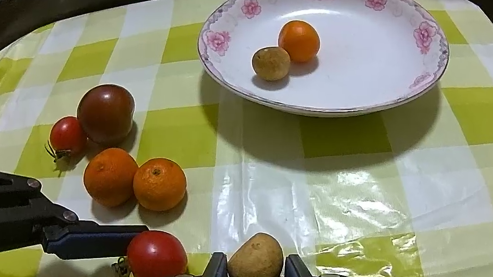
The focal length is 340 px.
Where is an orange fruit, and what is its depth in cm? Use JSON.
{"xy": [159, 183], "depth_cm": 18.1}
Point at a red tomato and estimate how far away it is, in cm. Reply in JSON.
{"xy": [156, 256], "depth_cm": 15.4}
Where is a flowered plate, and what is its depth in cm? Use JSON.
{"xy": [382, 53], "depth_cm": 24.2}
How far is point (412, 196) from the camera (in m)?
0.184
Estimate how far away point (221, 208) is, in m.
0.194
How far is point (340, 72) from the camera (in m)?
0.238
